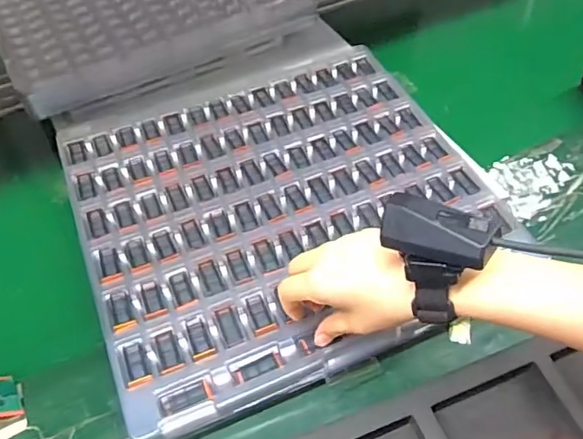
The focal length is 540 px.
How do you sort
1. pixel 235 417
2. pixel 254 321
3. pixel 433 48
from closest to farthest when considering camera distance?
pixel 235 417 → pixel 254 321 → pixel 433 48

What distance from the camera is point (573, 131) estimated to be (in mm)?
659

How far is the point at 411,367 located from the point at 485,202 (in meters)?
0.185

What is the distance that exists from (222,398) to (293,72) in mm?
429

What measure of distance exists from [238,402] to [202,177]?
260mm

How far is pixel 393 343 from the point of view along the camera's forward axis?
18.06 inches

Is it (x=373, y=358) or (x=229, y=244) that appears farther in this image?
(x=229, y=244)

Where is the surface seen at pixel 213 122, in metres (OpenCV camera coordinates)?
(-0.090, -0.111, 0.648)

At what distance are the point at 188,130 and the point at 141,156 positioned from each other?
63 mm

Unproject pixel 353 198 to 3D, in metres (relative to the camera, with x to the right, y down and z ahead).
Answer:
(0.065, -0.021, 0.555)

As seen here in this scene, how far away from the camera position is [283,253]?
0.519 meters

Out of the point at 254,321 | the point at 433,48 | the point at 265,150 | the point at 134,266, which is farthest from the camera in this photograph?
the point at 433,48

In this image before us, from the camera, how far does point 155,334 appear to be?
0.469 m

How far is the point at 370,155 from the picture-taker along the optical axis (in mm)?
592

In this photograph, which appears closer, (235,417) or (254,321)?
(235,417)

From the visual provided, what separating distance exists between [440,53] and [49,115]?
2131mm

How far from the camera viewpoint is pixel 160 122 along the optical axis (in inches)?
25.96

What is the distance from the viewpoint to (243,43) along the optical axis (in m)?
0.740

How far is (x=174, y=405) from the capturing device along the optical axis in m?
0.429

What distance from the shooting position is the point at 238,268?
51.2 centimetres

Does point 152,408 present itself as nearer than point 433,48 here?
Yes

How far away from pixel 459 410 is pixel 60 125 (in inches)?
22.63

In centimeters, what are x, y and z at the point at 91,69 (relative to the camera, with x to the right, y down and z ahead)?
(-23.7, -17.7, 68.5)
